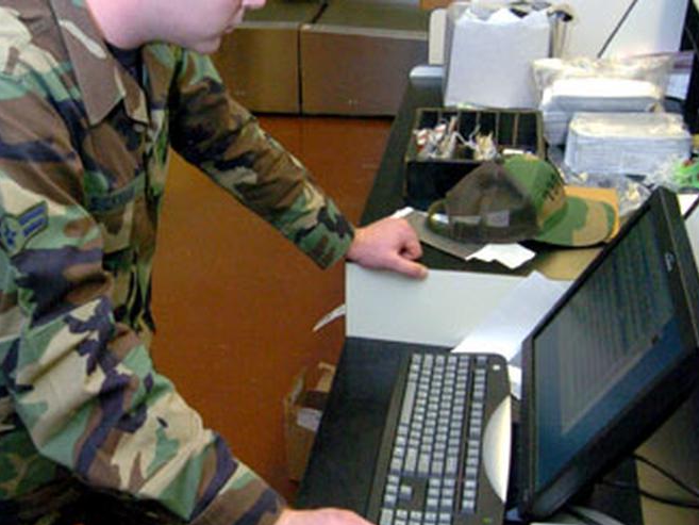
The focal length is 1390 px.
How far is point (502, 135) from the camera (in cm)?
229.2
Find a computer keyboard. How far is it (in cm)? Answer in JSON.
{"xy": [438, 457], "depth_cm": 162.0}
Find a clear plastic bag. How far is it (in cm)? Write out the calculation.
Position in the image: (598, 87)
Opposite edges: (539, 98), (668, 75)
Span in pixels = √((668 − 539)² + (98 − 75)²) = 131 px
True span ≈ 21.9 cm
Depth = focal length × true span / span in pixels = 1390 × 21.9 / 131 = 232.4 cm
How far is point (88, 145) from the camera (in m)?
1.510
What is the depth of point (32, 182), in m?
1.389
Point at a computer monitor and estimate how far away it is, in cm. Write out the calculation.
Position in the image: (613, 358)
Opposite edges: (530, 514), (677, 204)
Span in pixels = √((677 − 530)² + (514 − 204)²) = 343 px
True span ≈ 36.7 cm
Depth = focal length × true span / span in pixels = 1390 × 36.7 / 343 = 148.7 cm
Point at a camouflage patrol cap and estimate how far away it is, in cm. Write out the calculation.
Position in the image: (521, 207)
Opposite edges: (434, 202), (617, 215)
Span in pixels = √((617 − 434)² + (215 − 202)²) = 183 px
True span ≈ 25.9 cm
Depth = focal length × true span / span in pixels = 1390 × 25.9 / 183 = 196.7 cm
